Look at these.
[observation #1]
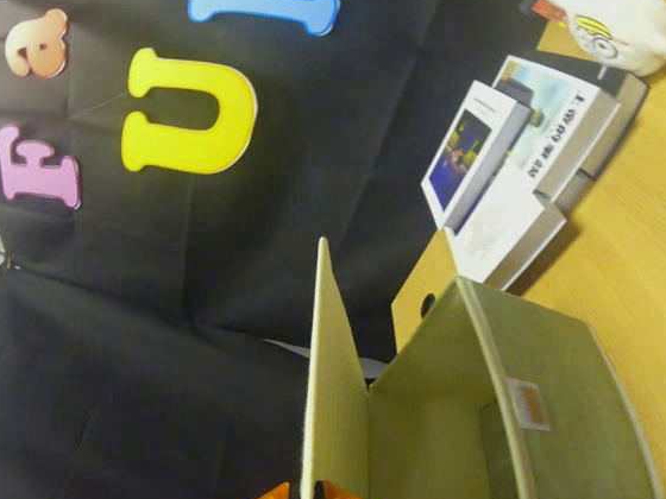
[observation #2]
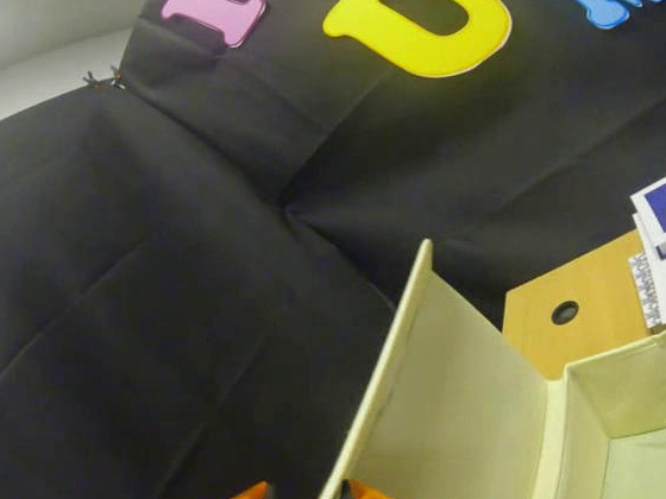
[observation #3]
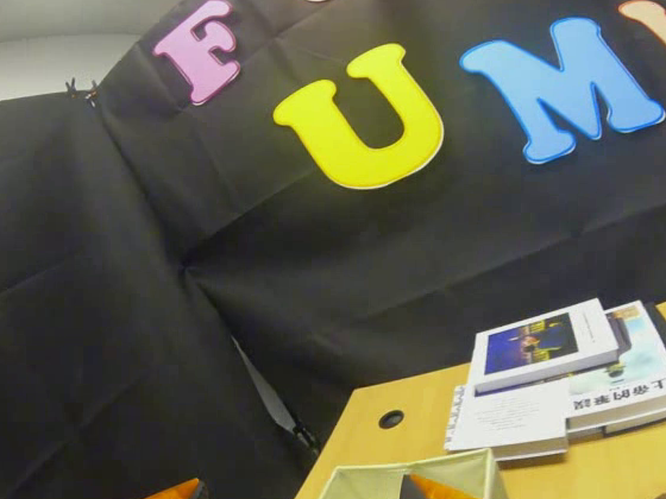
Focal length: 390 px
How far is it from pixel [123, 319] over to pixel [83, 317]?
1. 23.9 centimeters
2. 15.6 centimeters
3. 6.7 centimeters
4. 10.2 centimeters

4. 10.2 centimeters

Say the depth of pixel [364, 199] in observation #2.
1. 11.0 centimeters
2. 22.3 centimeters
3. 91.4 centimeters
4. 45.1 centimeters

3. 91.4 centimeters

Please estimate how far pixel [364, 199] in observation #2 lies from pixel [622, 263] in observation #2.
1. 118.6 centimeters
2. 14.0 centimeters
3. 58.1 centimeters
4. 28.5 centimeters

3. 58.1 centimeters

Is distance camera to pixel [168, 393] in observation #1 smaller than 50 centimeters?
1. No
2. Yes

1. No

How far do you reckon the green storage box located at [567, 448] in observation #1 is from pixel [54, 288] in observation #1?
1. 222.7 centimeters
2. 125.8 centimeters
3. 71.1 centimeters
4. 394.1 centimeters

2. 125.8 centimeters

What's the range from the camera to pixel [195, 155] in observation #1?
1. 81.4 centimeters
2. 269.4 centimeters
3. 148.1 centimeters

1. 81.4 centimeters

